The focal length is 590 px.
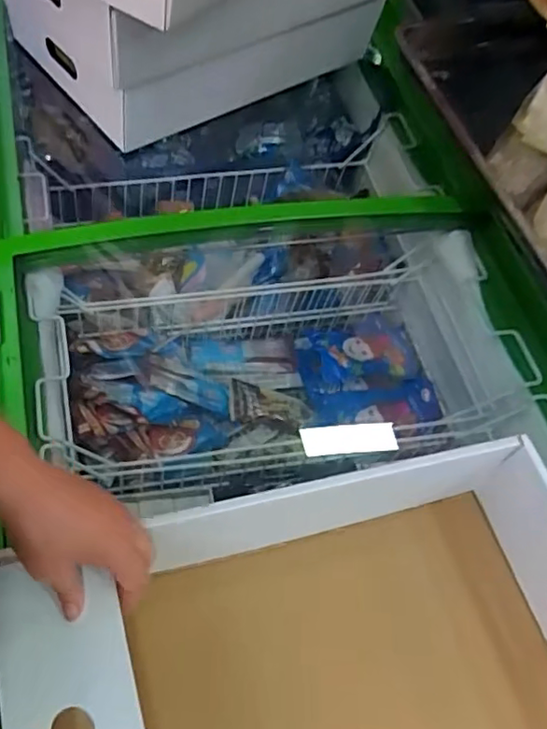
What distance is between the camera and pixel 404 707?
0.518m

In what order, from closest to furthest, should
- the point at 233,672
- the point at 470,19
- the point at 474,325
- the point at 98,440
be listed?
the point at 233,672
the point at 98,440
the point at 474,325
the point at 470,19

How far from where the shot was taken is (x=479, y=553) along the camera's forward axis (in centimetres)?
58.0

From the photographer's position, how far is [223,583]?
549 mm

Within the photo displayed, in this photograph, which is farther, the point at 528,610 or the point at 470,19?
the point at 470,19

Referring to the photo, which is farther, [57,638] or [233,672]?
[233,672]

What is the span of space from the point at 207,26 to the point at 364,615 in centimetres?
68.5

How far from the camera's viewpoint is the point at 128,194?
1.078 m

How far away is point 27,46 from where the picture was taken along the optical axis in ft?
3.045

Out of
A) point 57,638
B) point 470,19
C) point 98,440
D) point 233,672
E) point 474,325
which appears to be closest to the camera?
point 57,638

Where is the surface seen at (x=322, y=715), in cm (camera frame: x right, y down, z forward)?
(3.9, 31.3, 51.4)

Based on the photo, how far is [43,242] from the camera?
2.438ft

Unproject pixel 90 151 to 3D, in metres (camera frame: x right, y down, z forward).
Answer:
(-0.338, -0.375, 1.058)

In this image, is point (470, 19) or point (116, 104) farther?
point (470, 19)

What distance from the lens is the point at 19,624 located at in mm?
409

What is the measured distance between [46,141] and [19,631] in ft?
3.051

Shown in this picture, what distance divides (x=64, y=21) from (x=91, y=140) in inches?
9.68

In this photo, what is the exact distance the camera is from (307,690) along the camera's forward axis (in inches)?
20.59

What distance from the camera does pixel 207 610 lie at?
540mm

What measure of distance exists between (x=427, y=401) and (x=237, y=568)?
55.0cm

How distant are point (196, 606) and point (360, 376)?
571mm

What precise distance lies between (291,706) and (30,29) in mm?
966

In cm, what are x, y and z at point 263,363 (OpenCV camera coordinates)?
(-2.9, 0.5, 105.1)
